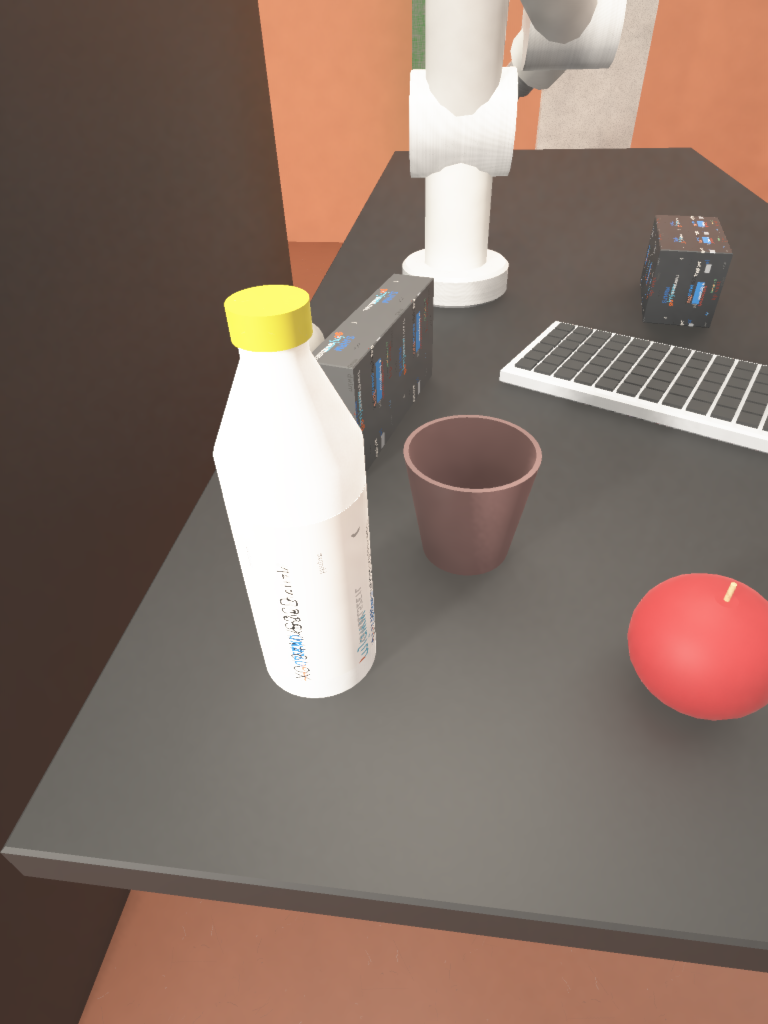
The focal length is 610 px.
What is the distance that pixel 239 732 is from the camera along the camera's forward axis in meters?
0.309

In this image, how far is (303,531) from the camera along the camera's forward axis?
249mm

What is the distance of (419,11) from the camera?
2719mm

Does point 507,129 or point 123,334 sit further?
point 123,334

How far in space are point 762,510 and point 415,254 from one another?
518mm

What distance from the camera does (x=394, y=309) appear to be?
0.481 m

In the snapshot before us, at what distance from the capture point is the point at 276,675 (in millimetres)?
323

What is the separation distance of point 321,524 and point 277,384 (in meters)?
0.059

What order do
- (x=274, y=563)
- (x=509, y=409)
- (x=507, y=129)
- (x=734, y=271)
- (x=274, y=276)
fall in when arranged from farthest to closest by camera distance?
(x=274, y=276)
(x=734, y=271)
(x=507, y=129)
(x=509, y=409)
(x=274, y=563)

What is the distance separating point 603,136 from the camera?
2005mm

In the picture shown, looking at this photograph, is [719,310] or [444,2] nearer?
[444,2]

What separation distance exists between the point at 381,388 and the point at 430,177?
344 millimetres

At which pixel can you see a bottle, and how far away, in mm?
(296, 499), 238 mm

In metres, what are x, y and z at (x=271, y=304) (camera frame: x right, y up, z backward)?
(-0.039, 0.073, -0.216)

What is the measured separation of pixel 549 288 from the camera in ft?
2.494

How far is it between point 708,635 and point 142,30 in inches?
42.84

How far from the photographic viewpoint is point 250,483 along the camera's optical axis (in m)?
0.236

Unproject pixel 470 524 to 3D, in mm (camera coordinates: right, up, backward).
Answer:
(49, -7, -350)
